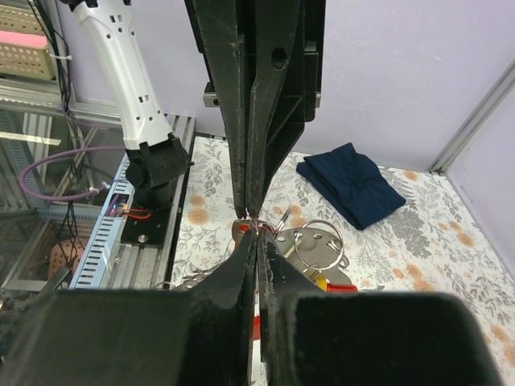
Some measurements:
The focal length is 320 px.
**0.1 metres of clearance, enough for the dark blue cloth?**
No.

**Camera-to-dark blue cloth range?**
0.729 metres.

